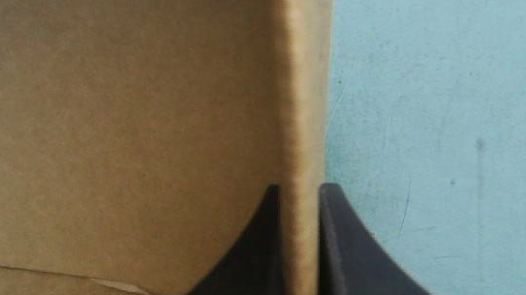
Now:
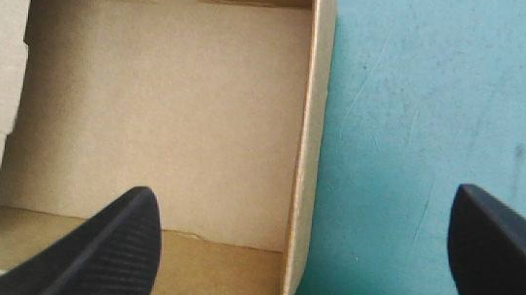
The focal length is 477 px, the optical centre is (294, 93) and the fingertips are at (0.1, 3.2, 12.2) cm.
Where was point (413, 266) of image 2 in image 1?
[403, 258]
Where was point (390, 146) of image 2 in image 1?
[370, 149]
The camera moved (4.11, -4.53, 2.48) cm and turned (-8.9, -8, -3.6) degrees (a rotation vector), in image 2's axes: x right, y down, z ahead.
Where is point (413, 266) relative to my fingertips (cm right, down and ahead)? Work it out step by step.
Match in image 1: (403, 258)
Lens distortion: small
Corrected for the turn = (403, 258) rotated by (8.9, 8, 3.6) degrees = (461, 192)
Shift in y = 192 - 266 = -74 px
Pixels from centre = 192 - 93 = 99 px
Depth = (focal length * move down - pixels from centre * move ahead) / shift = (477 * (-4.53) - 99 * 2.48) / (-74) = (-2160.81 - 245.52) / (-74) = -2406.33 / (-74) = 32.5 cm
Right of the camera: about 8.0 cm
Down from the camera: about 11.7 cm
Offset = (right, down, depth) - fingertips = (8.0, 11.7, 32.5) - (0.1, 3.2, 12.2) = (7.9, 8.5, 20.3) cm
Between the fingers? no
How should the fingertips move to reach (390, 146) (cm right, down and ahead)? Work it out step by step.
Match in image 1: (370, 149)
Lens distortion: small
Corrected for the turn = (370, 149) rotated by (8.9, 8, 3.6) degrees = (438, 82)
Shift in y = 82 - 146 = -64 px
Pixels from centre = 82 - 93 = -11 px
Depth = (focal length * move down - pixels from centre * move ahead) / shift = (477 * (-4.53) - (-11) * 2.48) / (-64) = (-2160.81 - (-27.28)) / (-64) = -2133.53 / (-64) = 33.3 cm
Right of the camera = (x - centre x) * depth / focal length = (390 - 294) * 33.3 / 477 = 6.7 cm
Down from the camera = (y - centre y) * depth / focal length = (146 - 93) * 33.3 / 477 = 3.7 cm
Offset = (right, down, depth) - fingertips = (6.7, 3.7, 33.3) - (0.1, 3.2, 12.2) = (6.6, 0.5, 21.1) cm
Between the fingers? no
